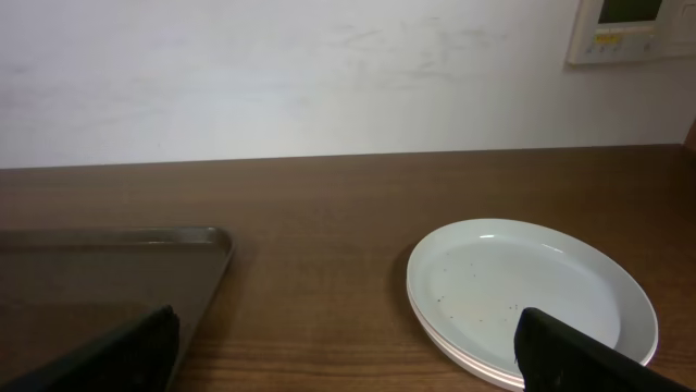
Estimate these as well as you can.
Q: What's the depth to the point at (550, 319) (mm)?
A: 82 mm
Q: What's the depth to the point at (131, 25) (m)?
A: 0.533 m
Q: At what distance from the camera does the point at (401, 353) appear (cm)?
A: 27.5 cm
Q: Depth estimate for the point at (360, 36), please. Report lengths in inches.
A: 21.0 in
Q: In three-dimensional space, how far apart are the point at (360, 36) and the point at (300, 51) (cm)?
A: 9.5 cm
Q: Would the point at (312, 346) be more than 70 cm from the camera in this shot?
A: No
